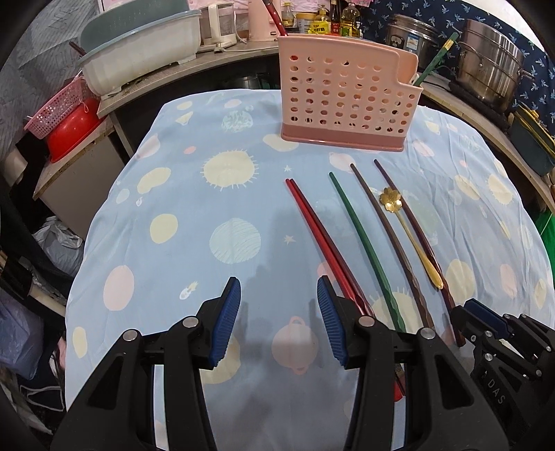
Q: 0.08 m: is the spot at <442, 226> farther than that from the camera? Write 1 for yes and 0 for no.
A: 1
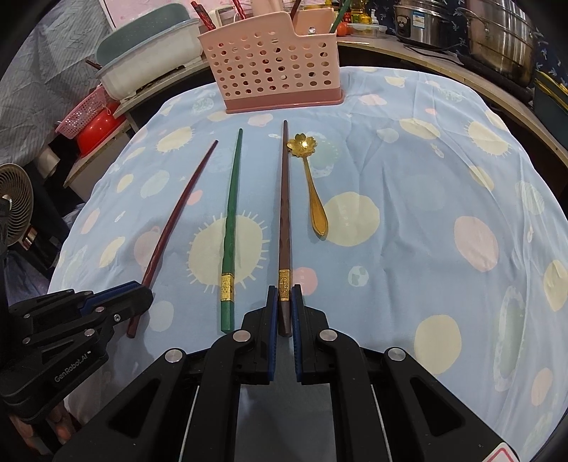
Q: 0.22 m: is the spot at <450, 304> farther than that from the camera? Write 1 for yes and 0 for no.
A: 0
